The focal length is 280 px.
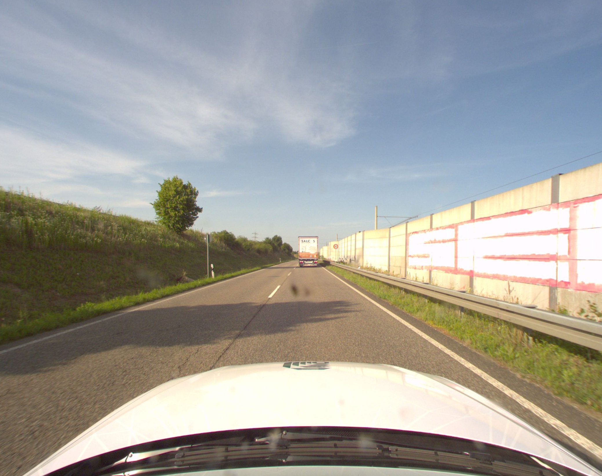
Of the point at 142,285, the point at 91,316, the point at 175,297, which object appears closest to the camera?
the point at 91,316

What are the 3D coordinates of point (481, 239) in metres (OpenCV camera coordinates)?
(9.33, 0.10, 14.57)

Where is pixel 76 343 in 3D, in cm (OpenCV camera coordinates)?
(-403, 188, 497)

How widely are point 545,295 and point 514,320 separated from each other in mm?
8557

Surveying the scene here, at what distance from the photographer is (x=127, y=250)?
16.7 metres

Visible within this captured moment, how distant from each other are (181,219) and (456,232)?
83.1ft

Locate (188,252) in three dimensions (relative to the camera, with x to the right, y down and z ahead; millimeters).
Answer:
(-10164, 1347, 25392)

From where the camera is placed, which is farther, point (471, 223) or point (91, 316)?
point (471, 223)

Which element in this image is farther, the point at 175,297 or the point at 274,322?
the point at 175,297

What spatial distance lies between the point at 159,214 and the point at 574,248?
3148 cm

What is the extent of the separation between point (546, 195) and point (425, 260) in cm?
1088

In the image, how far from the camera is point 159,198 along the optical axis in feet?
96.6

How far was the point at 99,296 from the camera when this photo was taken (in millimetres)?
10818

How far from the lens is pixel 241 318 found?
6.88m

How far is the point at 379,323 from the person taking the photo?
6193 millimetres

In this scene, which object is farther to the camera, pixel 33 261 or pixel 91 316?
pixel 33 261

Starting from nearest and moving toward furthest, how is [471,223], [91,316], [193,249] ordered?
[91,316] → [471,223] → [193,249]

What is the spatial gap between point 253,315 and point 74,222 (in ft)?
48.4

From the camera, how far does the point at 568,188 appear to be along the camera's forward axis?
9886 mm

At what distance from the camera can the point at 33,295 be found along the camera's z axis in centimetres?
870

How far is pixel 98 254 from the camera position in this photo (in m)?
14.3

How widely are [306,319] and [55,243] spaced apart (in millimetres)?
12354

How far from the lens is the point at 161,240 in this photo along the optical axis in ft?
74.7
